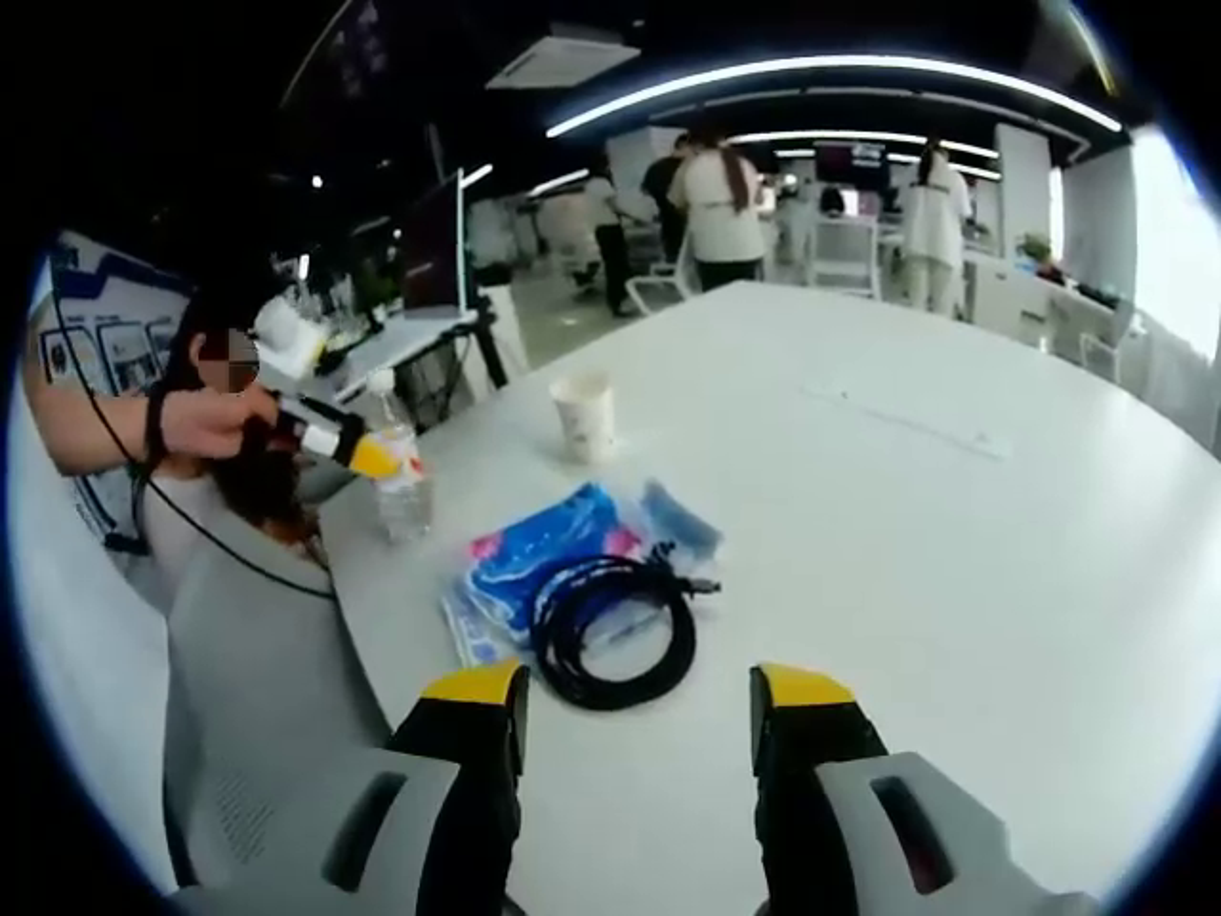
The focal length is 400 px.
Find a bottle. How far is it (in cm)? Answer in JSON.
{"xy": [405, 495], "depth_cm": 34.5}
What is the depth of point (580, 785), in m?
0.182
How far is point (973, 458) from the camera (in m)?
0.327
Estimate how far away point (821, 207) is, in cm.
203.5
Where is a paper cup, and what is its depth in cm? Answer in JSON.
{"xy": [592, 428], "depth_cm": 41.0}
